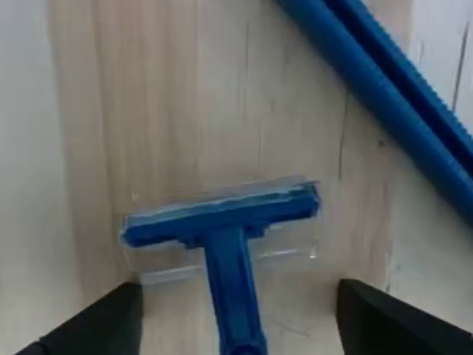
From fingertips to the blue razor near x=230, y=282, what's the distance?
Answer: From the end effector fingertips to the blue razor near x=230, y=282 it is 2.2 centimeters.
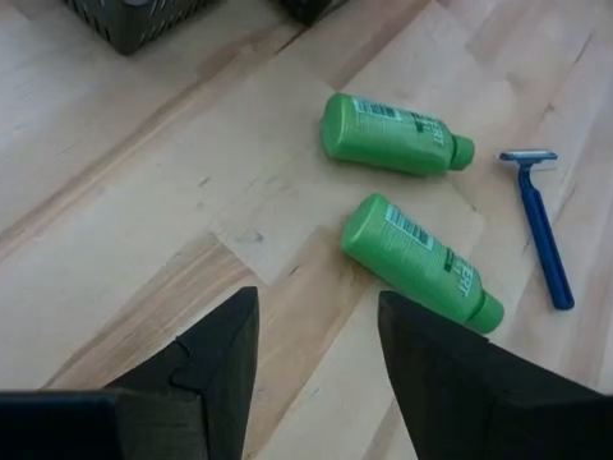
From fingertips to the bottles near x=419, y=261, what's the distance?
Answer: From the end effector fingertips to the bottles near x=419, y=261 it is 11.8 centimeters.
